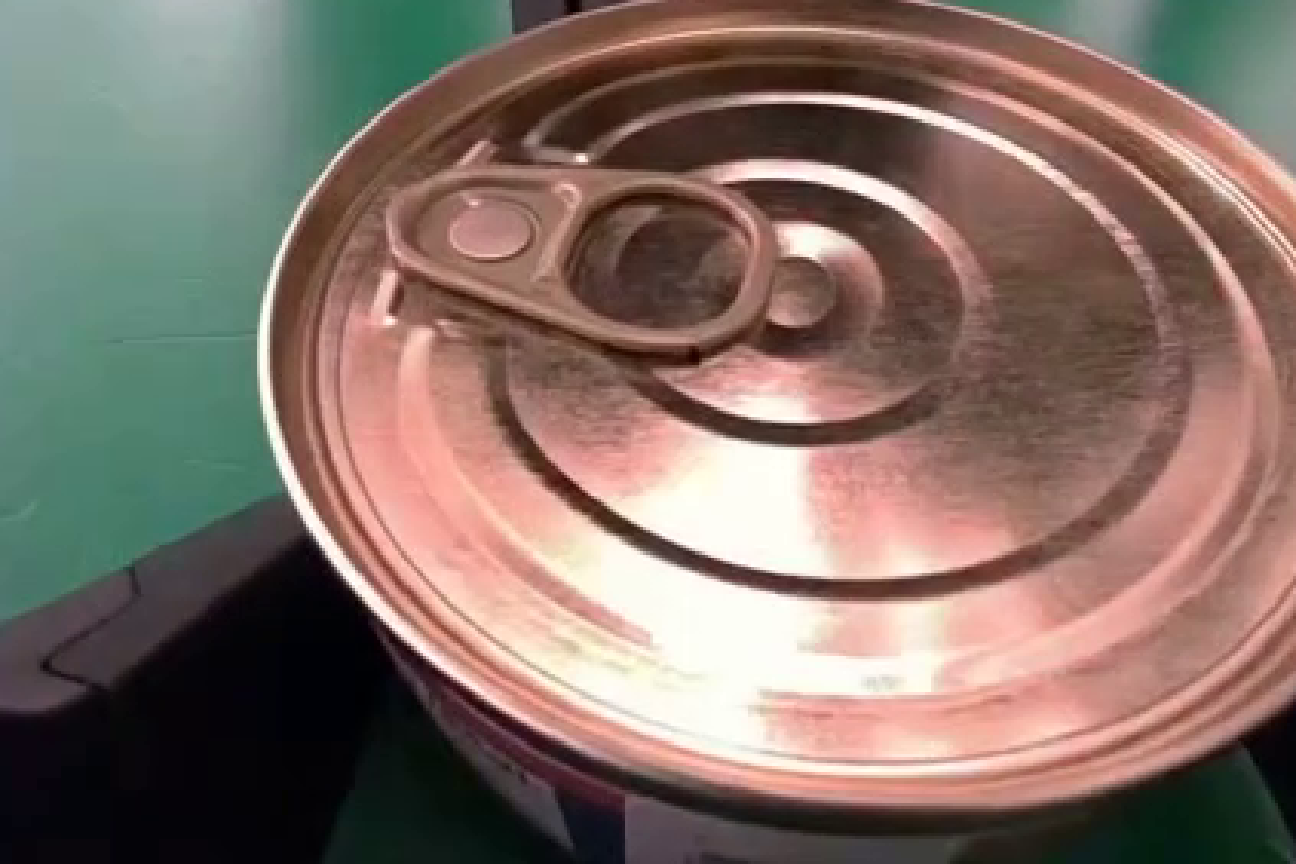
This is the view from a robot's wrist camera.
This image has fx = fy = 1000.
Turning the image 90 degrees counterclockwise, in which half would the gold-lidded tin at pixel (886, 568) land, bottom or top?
top
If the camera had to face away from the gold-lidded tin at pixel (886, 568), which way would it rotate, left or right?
left
